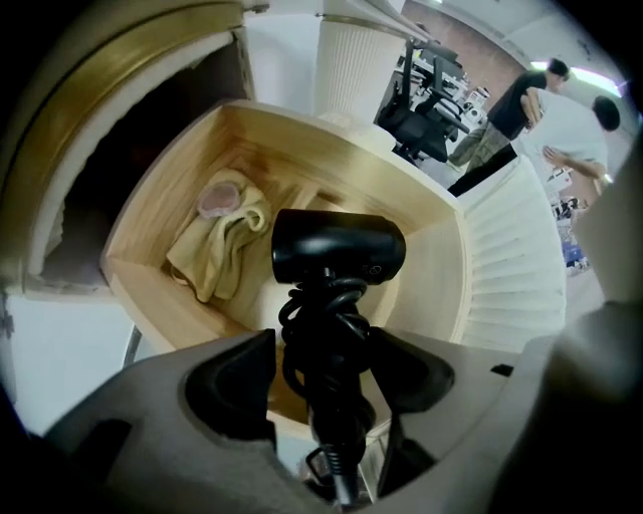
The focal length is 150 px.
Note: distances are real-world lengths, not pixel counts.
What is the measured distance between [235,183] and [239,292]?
0.14 m

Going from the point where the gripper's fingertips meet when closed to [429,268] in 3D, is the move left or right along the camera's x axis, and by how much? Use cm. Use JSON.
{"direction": "right", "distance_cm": 11.8}

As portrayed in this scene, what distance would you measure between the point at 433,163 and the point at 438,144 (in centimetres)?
53.9

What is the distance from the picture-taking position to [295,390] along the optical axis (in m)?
0.09

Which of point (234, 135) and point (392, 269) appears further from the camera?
point (234, 135)

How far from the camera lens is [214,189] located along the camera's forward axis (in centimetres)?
16.6

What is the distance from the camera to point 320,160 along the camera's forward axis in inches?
6.05

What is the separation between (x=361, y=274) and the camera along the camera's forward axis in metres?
0.11

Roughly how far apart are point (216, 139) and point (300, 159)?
0.11 m

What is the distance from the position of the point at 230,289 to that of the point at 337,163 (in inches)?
7.63

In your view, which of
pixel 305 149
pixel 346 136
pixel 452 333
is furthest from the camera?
pixel 305 149

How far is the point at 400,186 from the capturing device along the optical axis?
0.438ft

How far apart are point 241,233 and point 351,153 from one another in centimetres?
15.3

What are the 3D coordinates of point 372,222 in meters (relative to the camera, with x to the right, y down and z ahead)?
(0.038, -0.026, 0.111)

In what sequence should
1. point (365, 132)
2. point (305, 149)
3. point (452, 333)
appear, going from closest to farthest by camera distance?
point (452, 333) → point (305, 149) → point (365, 132)

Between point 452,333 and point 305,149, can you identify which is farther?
point 305,149

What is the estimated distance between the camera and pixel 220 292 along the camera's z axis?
0.543ft

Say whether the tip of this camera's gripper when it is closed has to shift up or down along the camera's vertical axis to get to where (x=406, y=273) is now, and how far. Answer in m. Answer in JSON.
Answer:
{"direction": "up", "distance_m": 0.029}

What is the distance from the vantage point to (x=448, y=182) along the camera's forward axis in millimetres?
1112

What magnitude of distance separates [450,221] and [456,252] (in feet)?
0.11

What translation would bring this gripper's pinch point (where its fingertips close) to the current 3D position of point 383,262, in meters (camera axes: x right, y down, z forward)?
(0.039, -0.048, 0.001)

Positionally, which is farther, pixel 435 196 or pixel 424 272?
pixel 424 272

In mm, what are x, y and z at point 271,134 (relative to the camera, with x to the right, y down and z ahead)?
(-58, -141, 143)

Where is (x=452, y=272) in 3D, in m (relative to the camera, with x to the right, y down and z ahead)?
(0.130, 0.017, 0.123)

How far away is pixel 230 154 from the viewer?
17.1 cm

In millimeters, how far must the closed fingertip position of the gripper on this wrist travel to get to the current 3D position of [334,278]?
38

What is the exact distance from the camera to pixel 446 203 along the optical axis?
0.12 metres
